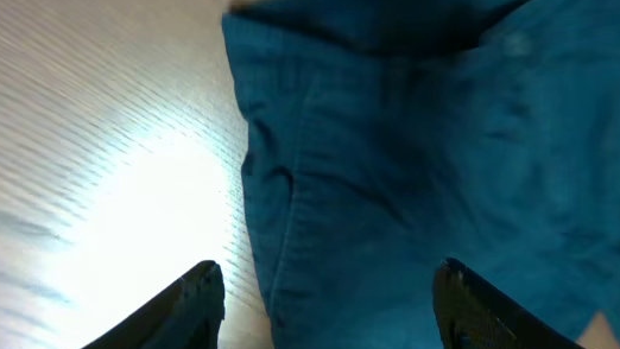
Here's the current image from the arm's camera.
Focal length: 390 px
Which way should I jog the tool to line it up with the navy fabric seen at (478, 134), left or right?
right
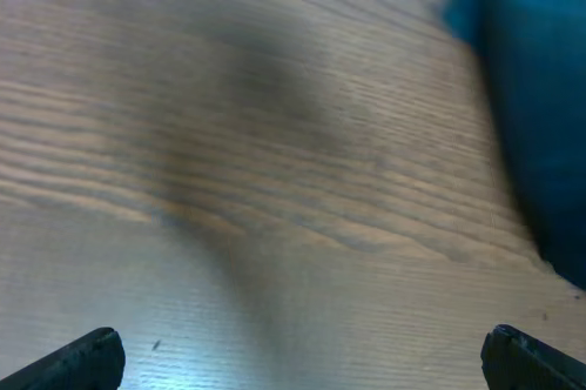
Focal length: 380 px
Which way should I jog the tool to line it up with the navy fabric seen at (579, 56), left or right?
right
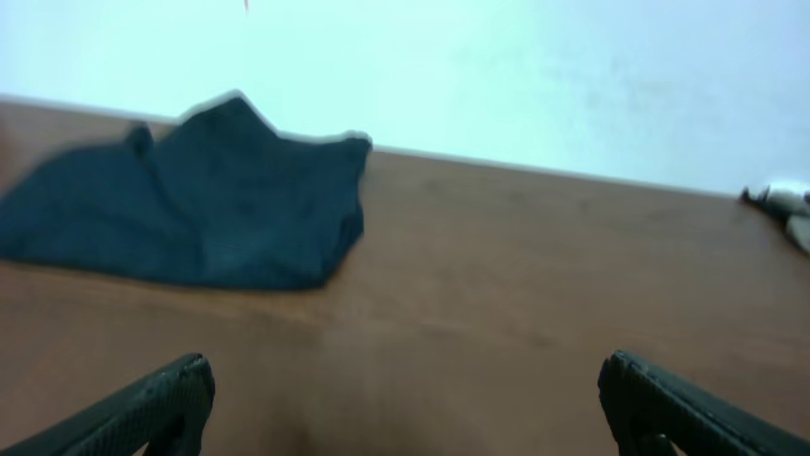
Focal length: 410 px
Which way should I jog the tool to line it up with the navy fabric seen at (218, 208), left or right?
left
